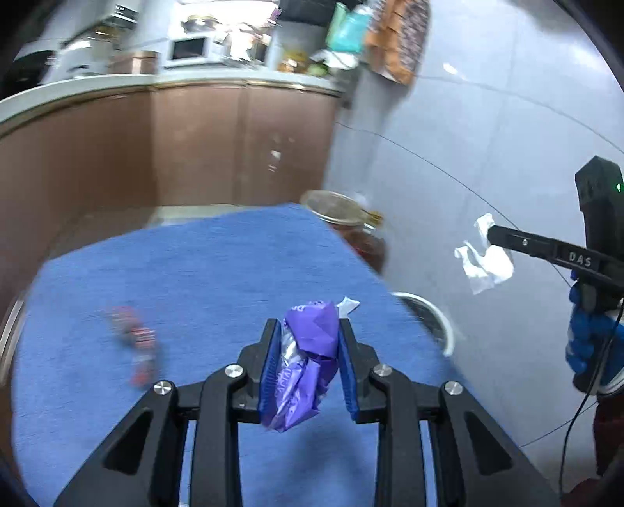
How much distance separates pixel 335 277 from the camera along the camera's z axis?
343mm

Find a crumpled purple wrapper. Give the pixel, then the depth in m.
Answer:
[307,358], 0.097 m

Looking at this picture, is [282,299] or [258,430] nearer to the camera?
[258,430]

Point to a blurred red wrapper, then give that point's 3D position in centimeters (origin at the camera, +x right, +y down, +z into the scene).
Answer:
[134, 346], at (-18.8, 9.2, 19.8)

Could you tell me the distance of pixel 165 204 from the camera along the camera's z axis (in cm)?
109.4

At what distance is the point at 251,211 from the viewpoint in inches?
17.22

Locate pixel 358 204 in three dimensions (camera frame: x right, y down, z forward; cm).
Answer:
(22.2, -25.3, 101.8)

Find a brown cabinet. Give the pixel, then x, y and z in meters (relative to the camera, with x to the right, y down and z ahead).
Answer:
(194,148), at (-0.536, -0.535, 0.950)

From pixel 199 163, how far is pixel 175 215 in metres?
0.326

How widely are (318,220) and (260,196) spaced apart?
32.99 inches

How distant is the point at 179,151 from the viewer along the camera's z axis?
0.934 m

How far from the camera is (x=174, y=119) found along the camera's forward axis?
0.828 metres

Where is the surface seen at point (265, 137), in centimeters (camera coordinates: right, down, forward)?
(-20.2, -58.2, 100.3)

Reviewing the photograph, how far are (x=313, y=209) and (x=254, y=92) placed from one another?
1.995 ft

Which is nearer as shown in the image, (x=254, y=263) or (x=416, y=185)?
(x=254, y=263)

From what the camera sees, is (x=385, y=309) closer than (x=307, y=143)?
Yes

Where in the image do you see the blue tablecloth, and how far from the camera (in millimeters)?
[175, 273], 291 millimeters

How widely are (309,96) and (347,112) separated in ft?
0.640

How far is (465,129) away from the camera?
0.484 meters

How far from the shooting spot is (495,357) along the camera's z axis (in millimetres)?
421

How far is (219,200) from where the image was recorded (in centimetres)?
116.4
